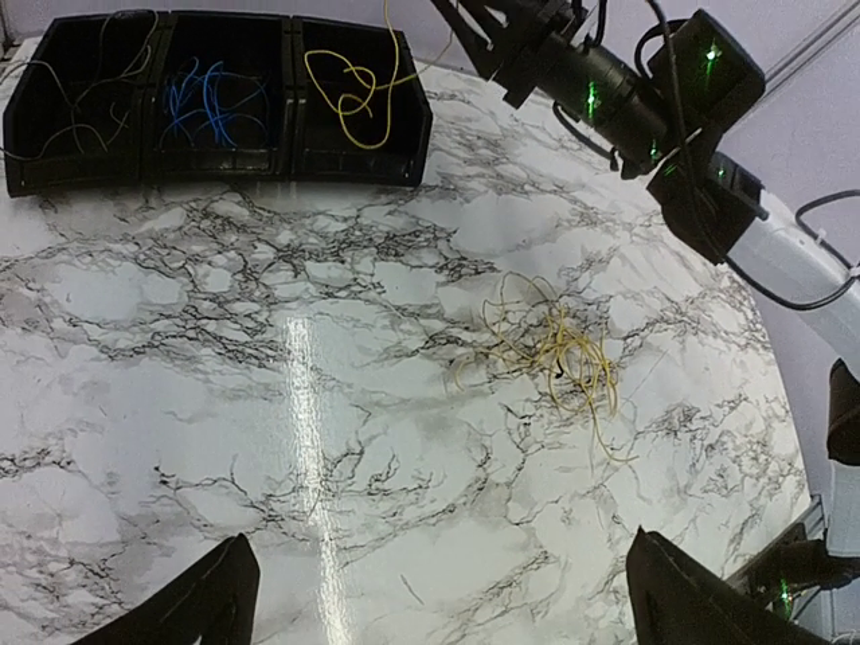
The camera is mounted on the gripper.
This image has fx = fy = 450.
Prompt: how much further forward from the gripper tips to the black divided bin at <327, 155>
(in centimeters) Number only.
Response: 31.4

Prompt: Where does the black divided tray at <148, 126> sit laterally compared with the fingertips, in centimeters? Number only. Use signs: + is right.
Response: -22.0

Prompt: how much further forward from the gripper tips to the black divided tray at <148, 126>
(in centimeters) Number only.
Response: 24.6

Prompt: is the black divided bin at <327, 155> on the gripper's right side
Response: No

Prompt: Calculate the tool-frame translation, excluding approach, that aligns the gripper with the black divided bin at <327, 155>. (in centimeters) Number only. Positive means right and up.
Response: [-9.4, 7.4]

